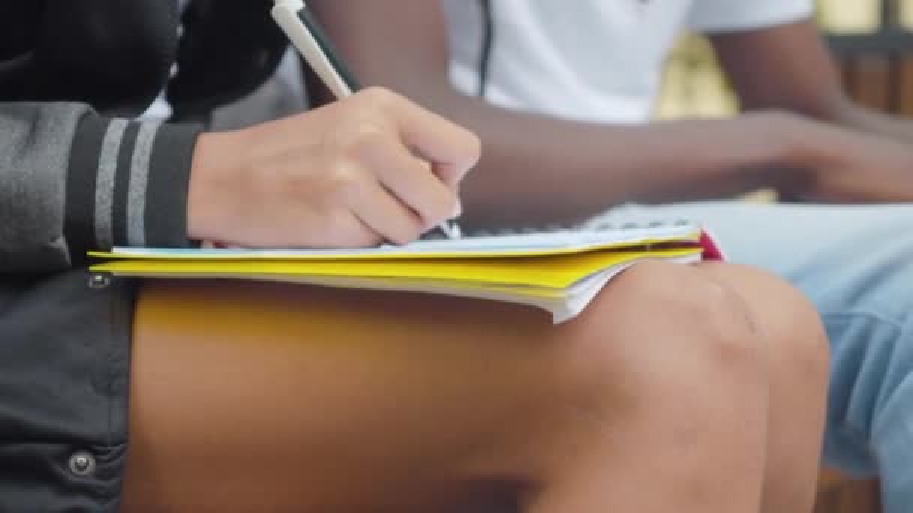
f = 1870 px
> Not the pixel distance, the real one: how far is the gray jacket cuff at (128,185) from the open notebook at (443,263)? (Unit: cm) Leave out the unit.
13.4
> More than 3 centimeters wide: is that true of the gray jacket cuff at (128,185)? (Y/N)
Y.
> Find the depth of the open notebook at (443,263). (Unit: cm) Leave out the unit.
69.7
